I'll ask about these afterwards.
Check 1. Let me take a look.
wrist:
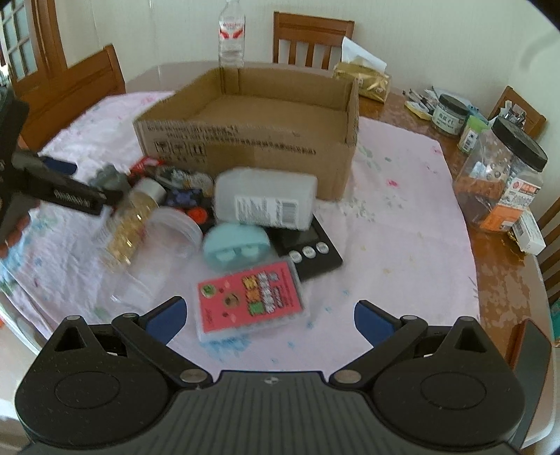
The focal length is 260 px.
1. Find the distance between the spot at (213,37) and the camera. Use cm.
About 108.0 cm
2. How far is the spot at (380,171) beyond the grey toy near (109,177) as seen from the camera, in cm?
About 9.4 cm
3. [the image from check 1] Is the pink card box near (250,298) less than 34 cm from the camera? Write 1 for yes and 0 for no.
1
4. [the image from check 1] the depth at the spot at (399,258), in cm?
About 24.2 cm
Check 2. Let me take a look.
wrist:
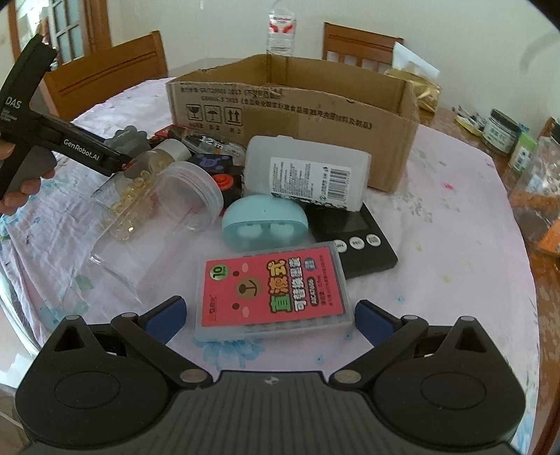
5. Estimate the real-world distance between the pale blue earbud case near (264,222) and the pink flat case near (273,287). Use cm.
About 4.6 cm
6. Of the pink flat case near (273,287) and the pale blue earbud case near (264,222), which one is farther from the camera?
The pale blue earbud case
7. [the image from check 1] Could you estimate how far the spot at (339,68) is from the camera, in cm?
About 48.6 cm
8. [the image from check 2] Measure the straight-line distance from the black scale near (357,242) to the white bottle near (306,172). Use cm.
About 5.9 cm
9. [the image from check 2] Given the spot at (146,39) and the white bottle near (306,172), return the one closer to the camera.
The white bottle near (306,172)
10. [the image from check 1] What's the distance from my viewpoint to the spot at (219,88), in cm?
About 42.2 cm
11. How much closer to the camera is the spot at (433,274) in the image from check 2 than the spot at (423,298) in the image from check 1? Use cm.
4.8 cm
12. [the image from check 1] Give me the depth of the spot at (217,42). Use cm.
About 110.3 cm
